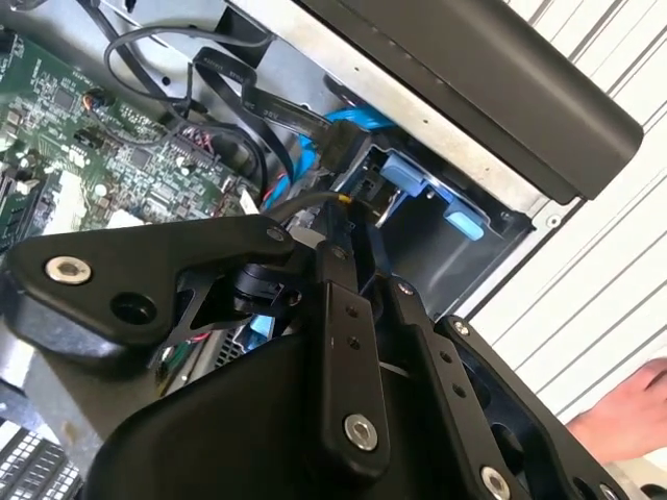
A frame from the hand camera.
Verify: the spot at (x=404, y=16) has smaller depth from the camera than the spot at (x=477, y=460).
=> no
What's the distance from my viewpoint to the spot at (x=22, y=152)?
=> ~11.6 inches
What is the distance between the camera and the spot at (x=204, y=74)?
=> ~7.1 inches
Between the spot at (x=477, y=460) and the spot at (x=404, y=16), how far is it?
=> ~4.7 inches
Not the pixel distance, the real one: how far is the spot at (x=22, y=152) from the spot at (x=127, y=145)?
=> ~3.1 inches
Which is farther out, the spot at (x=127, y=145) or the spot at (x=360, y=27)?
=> the spot at (x=127, y=145)
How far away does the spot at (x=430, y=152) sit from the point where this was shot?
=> ~6.2 inches
